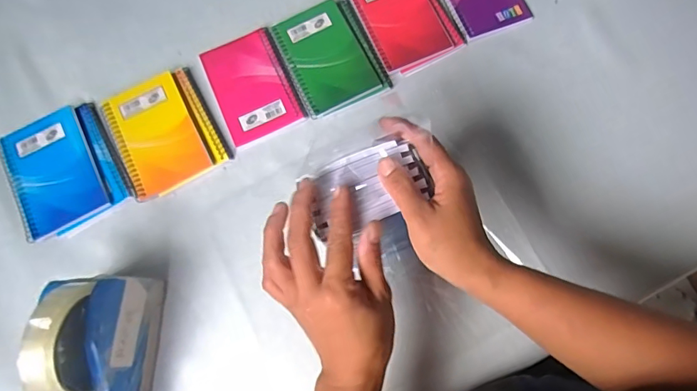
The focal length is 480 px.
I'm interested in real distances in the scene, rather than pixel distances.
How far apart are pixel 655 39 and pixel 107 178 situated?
62.5 cm

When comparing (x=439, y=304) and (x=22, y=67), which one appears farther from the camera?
(x=22, y=67)

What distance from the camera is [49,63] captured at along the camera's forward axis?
59.5 cm

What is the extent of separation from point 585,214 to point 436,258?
8.44 inches

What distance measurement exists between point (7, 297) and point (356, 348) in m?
0.388

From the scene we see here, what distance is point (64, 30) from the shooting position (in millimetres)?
610

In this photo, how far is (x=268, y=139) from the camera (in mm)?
532

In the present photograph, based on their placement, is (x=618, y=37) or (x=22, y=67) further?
(x=22, y=67)

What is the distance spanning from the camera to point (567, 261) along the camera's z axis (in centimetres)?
43.0

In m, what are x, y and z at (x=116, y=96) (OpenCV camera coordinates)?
(-0.254, -0.112, 0.564)

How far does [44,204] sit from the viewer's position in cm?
53.6

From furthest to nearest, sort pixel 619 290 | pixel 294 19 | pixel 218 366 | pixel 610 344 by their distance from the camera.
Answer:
pixel 294 19
pixel 218 366
pixel 619 290
pixel 610 344

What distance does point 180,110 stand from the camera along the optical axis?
546 mm

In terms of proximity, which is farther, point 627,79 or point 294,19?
point 294,19

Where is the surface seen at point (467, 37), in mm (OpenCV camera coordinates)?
(137, -181, 527)

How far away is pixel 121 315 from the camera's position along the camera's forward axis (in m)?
0.445

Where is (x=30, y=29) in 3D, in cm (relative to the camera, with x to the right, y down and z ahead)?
(-37.4, -20.0, 61.4)

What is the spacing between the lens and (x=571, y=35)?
0.516 metres

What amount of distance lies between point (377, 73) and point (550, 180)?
22.1 centimetres

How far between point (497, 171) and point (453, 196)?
6.33 inches

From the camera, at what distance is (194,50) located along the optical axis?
57.6 centimetres

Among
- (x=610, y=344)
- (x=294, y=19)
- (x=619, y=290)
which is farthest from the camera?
(x=294, y=19)

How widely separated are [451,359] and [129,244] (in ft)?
1.138
